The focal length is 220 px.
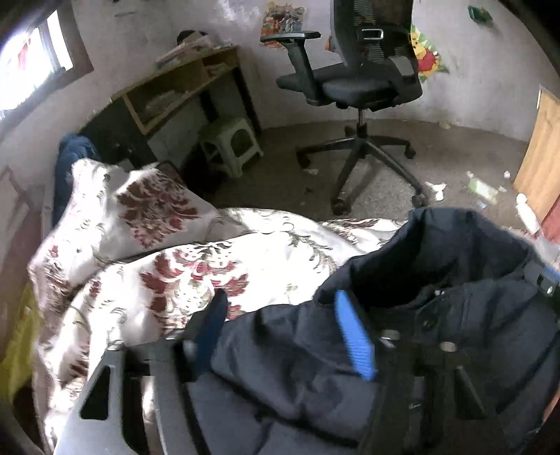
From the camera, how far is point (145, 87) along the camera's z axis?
41.2cm

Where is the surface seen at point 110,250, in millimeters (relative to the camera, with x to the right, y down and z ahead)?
(-256, 22, 246)

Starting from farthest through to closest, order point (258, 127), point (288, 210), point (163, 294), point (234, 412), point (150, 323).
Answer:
point (258, 127)
point (288, 210)
point (163, 294)
point (150, 323)
point (234, 412)

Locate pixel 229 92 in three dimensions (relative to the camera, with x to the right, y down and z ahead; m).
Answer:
(-0.365, -1.003, 1.231)

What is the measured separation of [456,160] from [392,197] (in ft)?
2.074

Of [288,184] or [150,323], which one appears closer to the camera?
[150,323]

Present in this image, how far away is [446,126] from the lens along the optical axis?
111.7cm

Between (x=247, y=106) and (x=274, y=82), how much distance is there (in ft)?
0.863

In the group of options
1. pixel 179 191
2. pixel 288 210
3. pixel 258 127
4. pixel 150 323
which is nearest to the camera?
pixel 150 323

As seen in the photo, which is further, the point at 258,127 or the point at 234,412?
the point at 258,127

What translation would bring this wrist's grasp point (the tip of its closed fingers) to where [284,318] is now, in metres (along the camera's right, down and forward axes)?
(0.003, 0.040, 0.054)

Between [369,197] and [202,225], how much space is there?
763mm

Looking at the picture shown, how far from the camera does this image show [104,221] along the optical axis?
245mm

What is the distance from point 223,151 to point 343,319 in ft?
3.706

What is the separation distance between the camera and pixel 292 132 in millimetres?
1354

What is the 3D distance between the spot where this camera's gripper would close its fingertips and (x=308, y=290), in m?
0.101

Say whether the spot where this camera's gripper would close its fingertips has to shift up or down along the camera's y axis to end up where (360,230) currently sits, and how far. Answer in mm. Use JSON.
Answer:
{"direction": "up", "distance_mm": 42}

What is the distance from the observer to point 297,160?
3.741 ft

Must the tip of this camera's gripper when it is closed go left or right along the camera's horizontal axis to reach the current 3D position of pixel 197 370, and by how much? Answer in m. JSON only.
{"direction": "left", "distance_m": 0.030}

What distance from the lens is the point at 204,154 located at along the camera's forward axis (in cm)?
118.3

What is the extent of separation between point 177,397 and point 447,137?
1717 millimetres

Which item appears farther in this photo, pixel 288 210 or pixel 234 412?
pixel 288 210

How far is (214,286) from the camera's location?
0.245 m

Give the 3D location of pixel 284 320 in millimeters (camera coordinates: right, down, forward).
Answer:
(3, 76, 183)

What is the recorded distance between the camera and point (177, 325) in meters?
0.226

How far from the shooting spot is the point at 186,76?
0.591 meters

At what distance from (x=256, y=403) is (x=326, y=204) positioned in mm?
835
